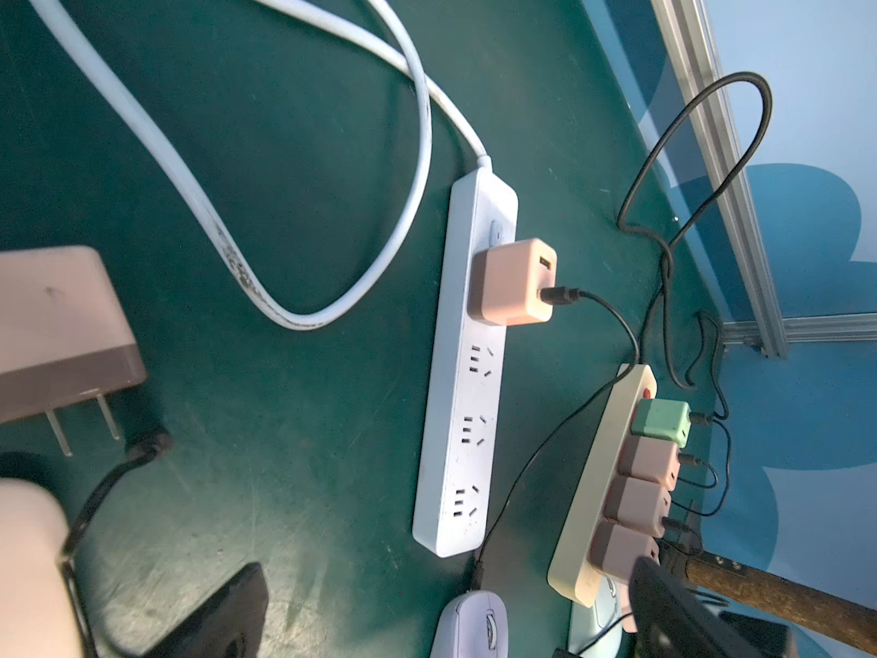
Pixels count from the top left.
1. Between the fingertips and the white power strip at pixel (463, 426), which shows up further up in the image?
The white power strip at pixel (463, 426).
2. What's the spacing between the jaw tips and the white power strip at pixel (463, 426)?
0.134 metres.
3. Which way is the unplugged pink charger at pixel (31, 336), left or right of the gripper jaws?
Left.
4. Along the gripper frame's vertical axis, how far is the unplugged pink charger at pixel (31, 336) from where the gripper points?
0.045 metres up.
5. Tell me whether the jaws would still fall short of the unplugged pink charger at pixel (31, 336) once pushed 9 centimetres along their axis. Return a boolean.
False
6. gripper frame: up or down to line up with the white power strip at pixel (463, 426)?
Down.
